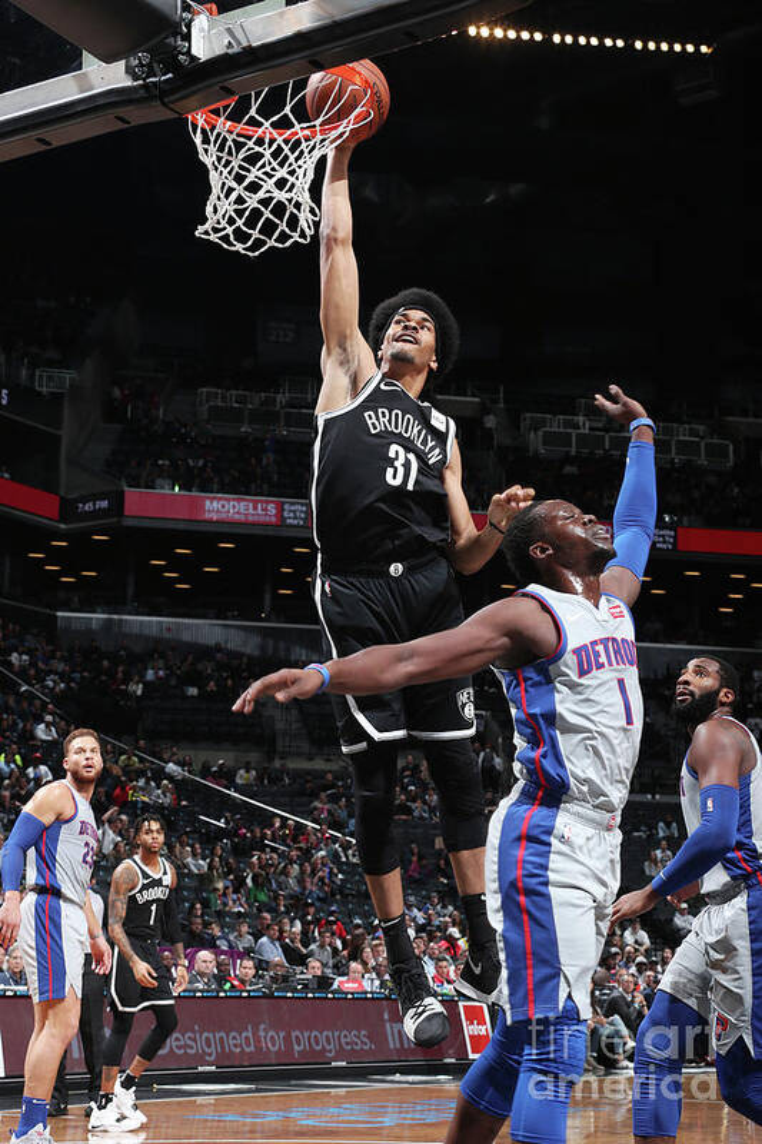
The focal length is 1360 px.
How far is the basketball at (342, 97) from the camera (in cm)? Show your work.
Edges: (305, 101), (390, 101)
True span: about 28.7 cm
Span in the image = 390 - 305 = 85 px
Distance from the camera = focal length * true span / span in the image = 1360 * 28.7 / 85 = 459.2 cm
